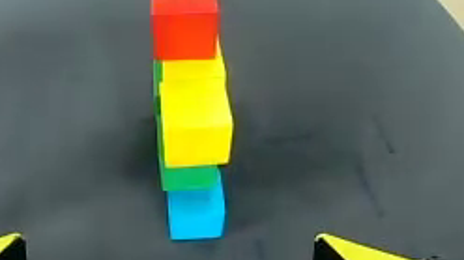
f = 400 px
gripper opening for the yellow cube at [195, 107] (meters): 0.03
